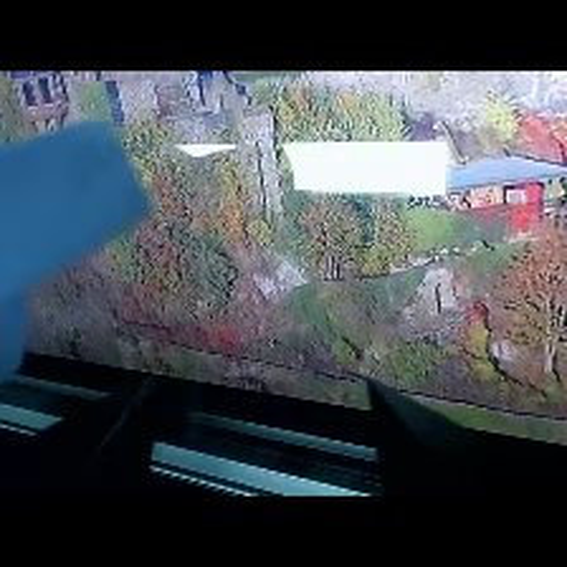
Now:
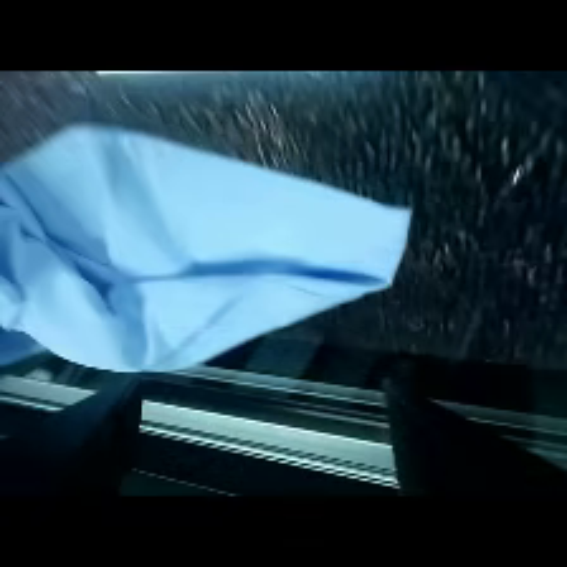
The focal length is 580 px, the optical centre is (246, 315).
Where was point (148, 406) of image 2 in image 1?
[247, 470]
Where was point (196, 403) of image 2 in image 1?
[292, 470]
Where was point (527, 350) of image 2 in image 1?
out of view
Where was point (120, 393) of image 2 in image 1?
on the gripper
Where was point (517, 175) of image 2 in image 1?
out of view
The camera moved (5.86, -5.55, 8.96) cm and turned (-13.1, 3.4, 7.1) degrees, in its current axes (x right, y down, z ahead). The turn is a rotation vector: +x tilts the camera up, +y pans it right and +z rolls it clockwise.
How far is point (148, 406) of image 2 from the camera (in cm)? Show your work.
Same point in image 1: (247, 470)
Lens distortion: small
Without the rotation = (247, 470) rotated by (13.1, -3.4, -7.1) degrees = (224, 335)
Parallax in x = 224 - 148 = 76 px
Pixels from centre = 224 - 246 = -22 px
Depth = (focal length * move right - pixels from centre * move ahead) / parallax = (580 * 5.86 - (-22) * 8.96) / 76 = (3398.8 - (-197.12)) / 76 = 3595.92 / 76 = 47.3 cm
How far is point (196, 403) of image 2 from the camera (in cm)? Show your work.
Same point in image 1: (292, 470)
Lens distortion: small
Without the rotation = (292, 470) rotated by (13.1, -3.4, -7.1) degrees = (267, 329)
Parallax in y = 329 - 403 = -74 px
Pixels from centre = 329 - 315 = 14 px
Depth = (focal length * move down - pixels from centre * move ahead) / parallax = (580 * (-5.55) - 14 * 8.96) / (-74) = (-3219 - 125.44) / (-74) = -3344.44 / (-74) = 45.2 cm
